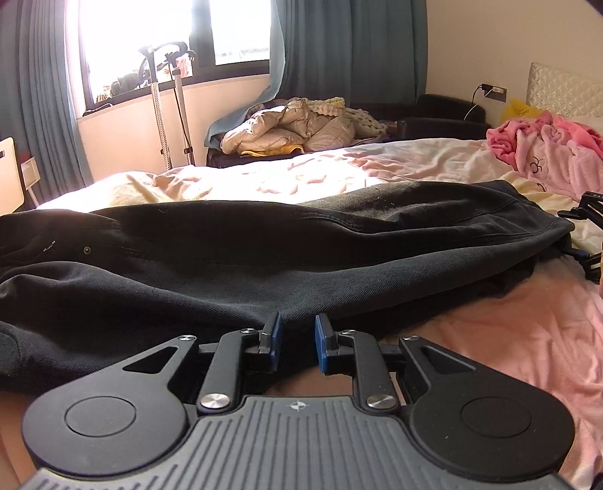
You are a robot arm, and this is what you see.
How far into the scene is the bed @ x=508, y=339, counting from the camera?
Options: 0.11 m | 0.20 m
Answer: 0.20 m
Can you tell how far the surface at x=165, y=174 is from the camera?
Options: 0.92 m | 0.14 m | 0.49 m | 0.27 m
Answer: 0.49 m
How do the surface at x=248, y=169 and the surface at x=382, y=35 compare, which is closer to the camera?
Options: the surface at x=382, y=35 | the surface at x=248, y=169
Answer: the surface at x=248, y=169
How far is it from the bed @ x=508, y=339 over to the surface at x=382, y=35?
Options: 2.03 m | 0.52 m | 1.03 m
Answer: 2.03 m
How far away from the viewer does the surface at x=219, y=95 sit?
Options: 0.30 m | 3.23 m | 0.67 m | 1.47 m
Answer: 1.47 m
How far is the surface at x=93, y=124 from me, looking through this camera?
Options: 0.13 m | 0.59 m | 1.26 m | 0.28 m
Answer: 1.26 m
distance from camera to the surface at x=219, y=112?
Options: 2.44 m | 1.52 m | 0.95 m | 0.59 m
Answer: 1.52 m
